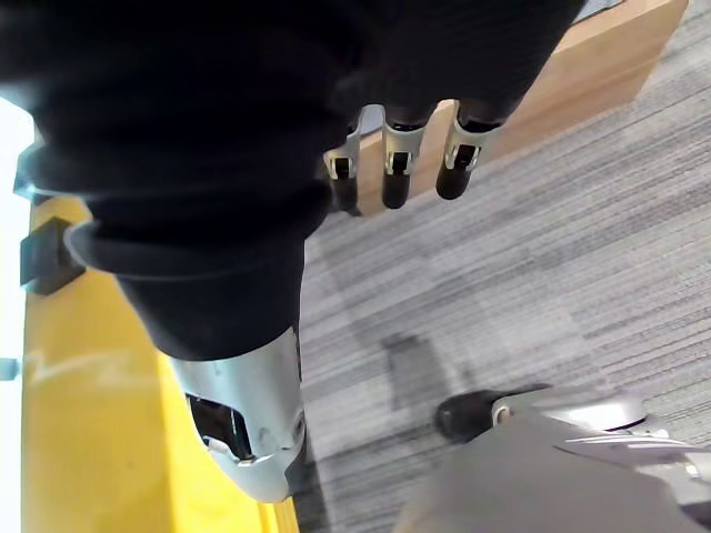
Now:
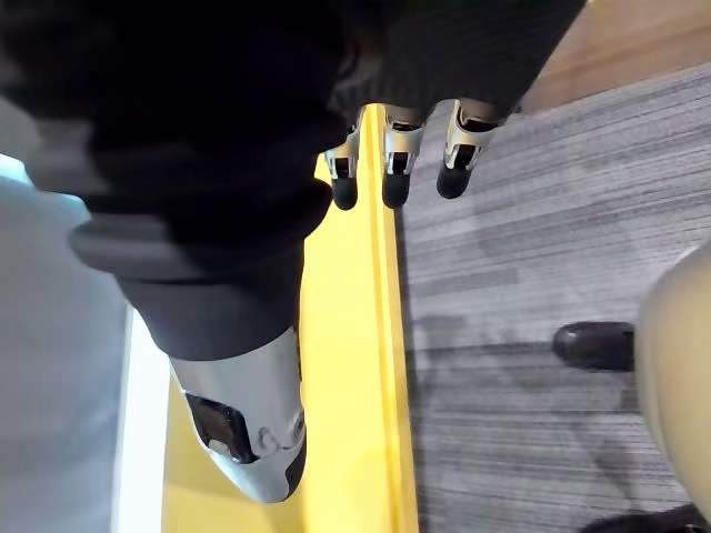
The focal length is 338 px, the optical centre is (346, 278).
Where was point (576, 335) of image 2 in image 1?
[450, 413]
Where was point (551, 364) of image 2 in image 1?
[438, 445]
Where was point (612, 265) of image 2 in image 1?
[464, 340]
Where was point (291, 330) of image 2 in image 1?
on the gripper
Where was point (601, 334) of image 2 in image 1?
[470, 407]
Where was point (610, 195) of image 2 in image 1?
[447, 278]
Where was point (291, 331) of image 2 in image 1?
on the gripper
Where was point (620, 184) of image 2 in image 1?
[452, 268]
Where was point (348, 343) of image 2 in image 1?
[226, 495]
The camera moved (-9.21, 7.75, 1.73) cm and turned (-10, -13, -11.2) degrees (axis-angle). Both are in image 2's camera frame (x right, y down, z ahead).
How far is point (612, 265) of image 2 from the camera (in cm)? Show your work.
Same point in image 1: (464, 340)
Lens distortion: small
Without the rotation = (464, 340) rotated by (10, 13, 11.2) degrees = (544, 315)
Parallax in x = 544 − 612 = -68 px
Pixels from centre = 544 − 346 = 198 px
Depth = (focal length × move right − pixels from centre × move ahead) ÷ parallax = (338 × (-9.21) − 198 × 1.73) ÷ (-68) = (-3112.98 − 342.54) ÷ (-68) = -3455.52 ÷ (-68) = 50.8 cm
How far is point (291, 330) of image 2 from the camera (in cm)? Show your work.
Same point in image 1: it moves with the camera, so can't triangulate
Estimated depth ≈ 6.5 cm
